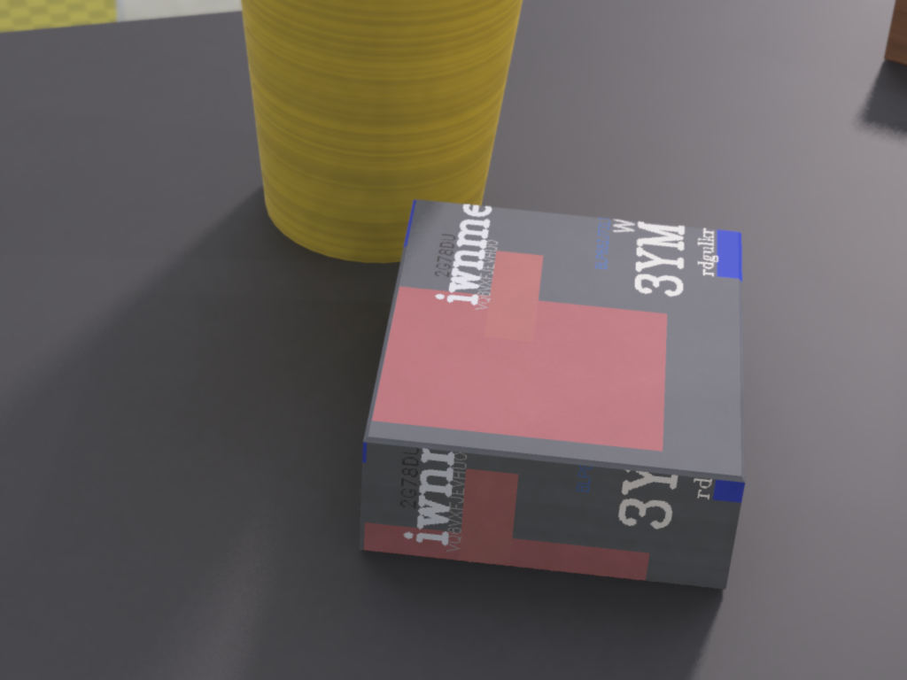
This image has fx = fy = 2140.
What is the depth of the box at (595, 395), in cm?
42.0
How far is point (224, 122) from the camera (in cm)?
54.6
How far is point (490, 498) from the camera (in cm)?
41.0
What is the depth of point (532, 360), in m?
0.43
